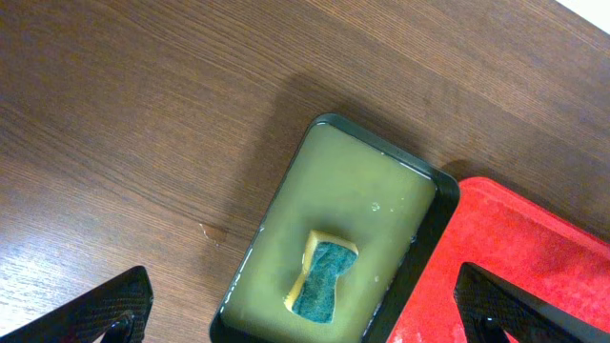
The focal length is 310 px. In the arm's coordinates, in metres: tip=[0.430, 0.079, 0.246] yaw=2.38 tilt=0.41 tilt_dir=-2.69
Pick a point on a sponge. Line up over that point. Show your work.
Sponge: at (331, 252)
Going straight down, the gripper lands at: (271, 185)
Gap right in the picture ≈ 0.063 m
Gap up in the picture ≈ -0.071 m
Picture right, in the arm's axes = (cos(yaw), sin(yaw)) = (cos(2.38), sin(2.38)) = (-0.724, 0.690)
Picture up, in the arm's axes = (-sin(yaw), cos(yaw)) = (-0.690, -0.724)
Move = gap right * picture right + gap up * picture up = 0.063 * (-0.724, 0.690) + (-0.071) * (-0.690, -0.724) = (0.003, 0.095) m
Target = tip + move = (0.430, 0.079) + (0.003, 0.095) = (0.433, 0.174) m
Length of the move = sqrt(0.003^2 + 0.095^2) = 0.095 m
Lined up to begin with (within 0.02 m)? 0.095 >= 0.02, so no
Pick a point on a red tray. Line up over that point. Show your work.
Red tray: at (502, 234)
Going straight down, the gripper lands at: (271, 185)
Gap right in the picture ≈ 0.296 m
Gap up in the picture ≈ -0.067 m
Picture right, in the arm's axes = (cos(yaw), sin(yaw)) = (cos(2.38), sin(2.38)) = (-0.724, 0.690)
Picture up, in the arm's axes = (-sin(yaw), cos(yaw)) = (-0.690, -0.724)
Move = gap right * picture right + gap up * picture up = 0.296 * (-0.724, 0.690) + (-0.067) * (-0.690, -0.724) = (-0.168, 0.253) m
Target = tip + move = (0.430, 0.079) + (-0.168, 0.253) = (0.262, 0.332) m
Length of the move = sqrt((-0.168)^2 + 0.253^2) = 0.304 m
Lined up to begin with (within 0.02 m)? 0.304 >= 0.02, so no
